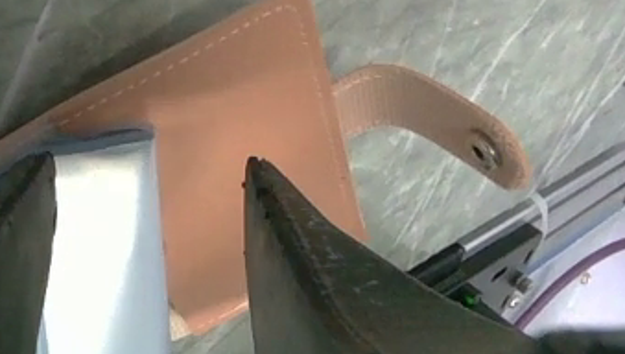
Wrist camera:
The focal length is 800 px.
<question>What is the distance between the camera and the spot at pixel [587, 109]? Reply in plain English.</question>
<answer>The camera is 46.1 centimetres from the spot at pixel [587, 109].</answer>
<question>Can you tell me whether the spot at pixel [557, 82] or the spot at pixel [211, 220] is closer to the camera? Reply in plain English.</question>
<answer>It's the spot at pixel [211, 220].</answer>
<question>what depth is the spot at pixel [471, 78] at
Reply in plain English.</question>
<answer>31.8 centimetres from the camera.</answer>
